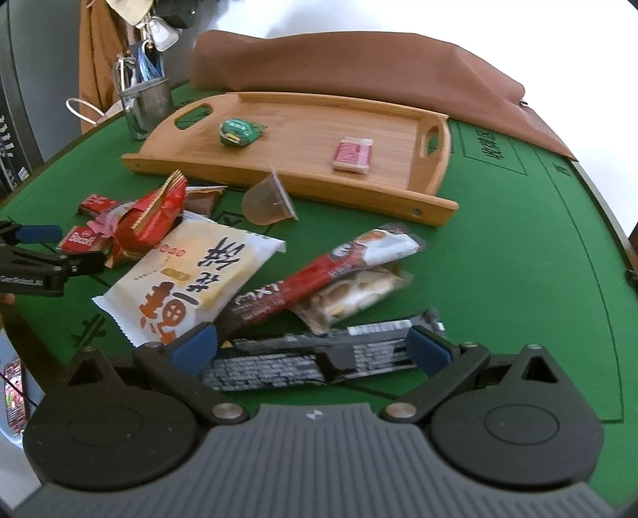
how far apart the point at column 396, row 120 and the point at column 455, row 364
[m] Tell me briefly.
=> Estimated: 0.390 metres.
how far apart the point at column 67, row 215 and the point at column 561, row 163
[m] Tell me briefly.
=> Estimated: 0.736 metres.
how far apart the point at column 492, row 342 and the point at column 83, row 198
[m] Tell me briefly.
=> Estimated: 0.456 metres.
